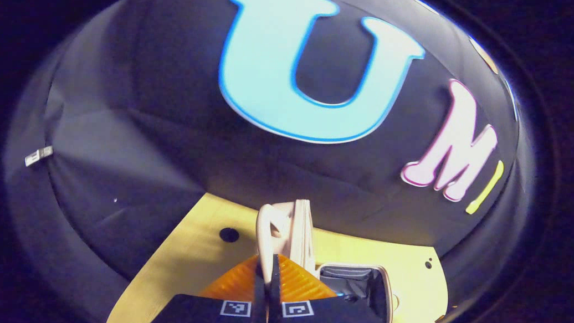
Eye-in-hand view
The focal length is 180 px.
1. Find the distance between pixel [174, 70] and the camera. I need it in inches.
9.1
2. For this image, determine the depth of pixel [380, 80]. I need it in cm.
23.1
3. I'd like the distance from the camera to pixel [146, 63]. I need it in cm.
21.5
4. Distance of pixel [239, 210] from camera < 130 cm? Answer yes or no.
Yes.
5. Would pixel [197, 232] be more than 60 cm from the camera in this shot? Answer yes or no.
No.
